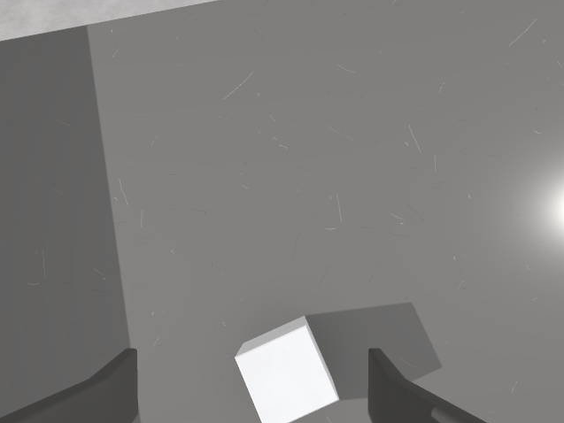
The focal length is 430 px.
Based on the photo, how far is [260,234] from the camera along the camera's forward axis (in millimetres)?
305

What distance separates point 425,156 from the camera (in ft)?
1.013

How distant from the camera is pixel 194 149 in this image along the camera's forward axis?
31.4 centimetres

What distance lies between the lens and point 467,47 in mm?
318

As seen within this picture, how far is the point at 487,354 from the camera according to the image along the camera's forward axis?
11.47 inches

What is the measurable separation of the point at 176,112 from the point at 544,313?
298 mm

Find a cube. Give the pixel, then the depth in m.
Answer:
[286,373], 0.248 m

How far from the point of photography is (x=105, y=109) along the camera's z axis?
0.319 meters

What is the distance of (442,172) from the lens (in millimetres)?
307

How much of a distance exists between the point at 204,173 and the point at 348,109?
116mm

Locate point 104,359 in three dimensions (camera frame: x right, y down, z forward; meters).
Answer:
(-0.124, 0.103, 0.297)

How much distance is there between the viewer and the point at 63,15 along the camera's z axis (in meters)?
1.118

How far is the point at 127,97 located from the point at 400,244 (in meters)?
0.229

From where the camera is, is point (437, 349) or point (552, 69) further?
point (552, 69)

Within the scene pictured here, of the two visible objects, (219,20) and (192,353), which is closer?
(192,353)

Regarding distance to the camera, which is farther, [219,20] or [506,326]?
[219,20]

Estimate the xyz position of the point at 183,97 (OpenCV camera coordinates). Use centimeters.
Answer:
(-7.4, -8.5, 31.9)

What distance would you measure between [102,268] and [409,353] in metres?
0.224
